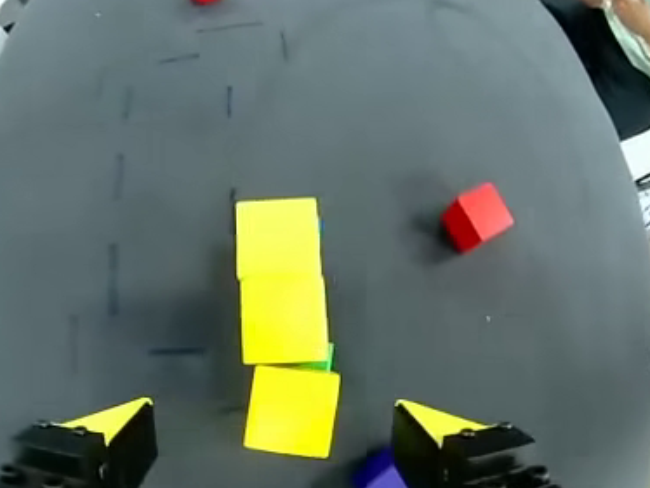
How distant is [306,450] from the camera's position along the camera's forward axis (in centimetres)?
11.3

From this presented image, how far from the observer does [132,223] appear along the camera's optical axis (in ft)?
0.73

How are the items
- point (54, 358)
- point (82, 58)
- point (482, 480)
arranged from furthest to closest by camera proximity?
point (82, 58) > point (54, 358) > point (482, 480)

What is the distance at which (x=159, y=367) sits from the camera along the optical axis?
19.7 centimetres

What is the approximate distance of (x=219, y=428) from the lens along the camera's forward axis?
0.19 metres

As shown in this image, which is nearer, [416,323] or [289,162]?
[416,323]

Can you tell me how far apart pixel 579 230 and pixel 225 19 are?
352 mm

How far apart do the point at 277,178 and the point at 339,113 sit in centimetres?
6.9

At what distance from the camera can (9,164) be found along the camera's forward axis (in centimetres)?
22.9

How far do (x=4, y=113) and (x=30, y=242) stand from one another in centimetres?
16.7

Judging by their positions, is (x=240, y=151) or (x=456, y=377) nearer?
(x=456, y=377)

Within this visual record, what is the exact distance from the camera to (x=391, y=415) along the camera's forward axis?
0.657 ft

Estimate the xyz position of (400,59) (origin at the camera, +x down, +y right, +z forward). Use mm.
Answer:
(-155, 68, 277)

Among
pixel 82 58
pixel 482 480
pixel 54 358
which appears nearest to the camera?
pixel 482 480

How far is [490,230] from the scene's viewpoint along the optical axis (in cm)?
20.6

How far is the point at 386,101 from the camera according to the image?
26.2 cm

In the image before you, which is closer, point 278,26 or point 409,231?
point 409,231

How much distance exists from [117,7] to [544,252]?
18.26 inches

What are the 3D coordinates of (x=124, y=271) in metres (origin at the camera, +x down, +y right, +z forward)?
(0.017, -0.130, 0.212)

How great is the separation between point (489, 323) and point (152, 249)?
22.6 cm

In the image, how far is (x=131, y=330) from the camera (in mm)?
202

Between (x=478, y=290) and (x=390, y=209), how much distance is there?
0.08 m

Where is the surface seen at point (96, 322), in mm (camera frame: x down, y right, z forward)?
(50, -148, 201)
